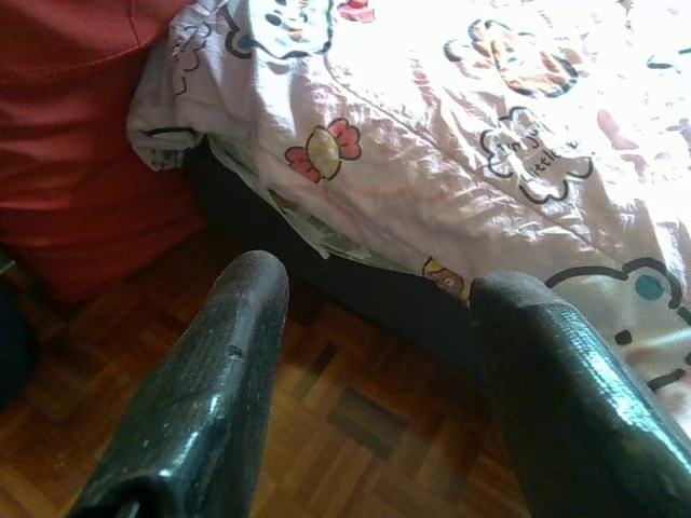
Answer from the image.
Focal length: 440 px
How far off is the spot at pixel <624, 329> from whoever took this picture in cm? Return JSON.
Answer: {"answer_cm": 45.8}
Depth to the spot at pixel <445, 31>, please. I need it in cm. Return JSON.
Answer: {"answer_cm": 62.6}
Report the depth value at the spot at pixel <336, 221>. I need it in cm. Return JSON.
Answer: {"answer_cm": 58.1}
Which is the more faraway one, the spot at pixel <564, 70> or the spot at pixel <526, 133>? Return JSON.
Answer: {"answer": "spot at pixel <564, 70>"}
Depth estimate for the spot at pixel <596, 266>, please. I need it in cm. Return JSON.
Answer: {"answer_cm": 46.2}
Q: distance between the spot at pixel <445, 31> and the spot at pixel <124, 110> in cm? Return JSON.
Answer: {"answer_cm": 51.4}
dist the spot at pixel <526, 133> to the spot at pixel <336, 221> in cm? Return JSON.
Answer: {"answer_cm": 25.7}
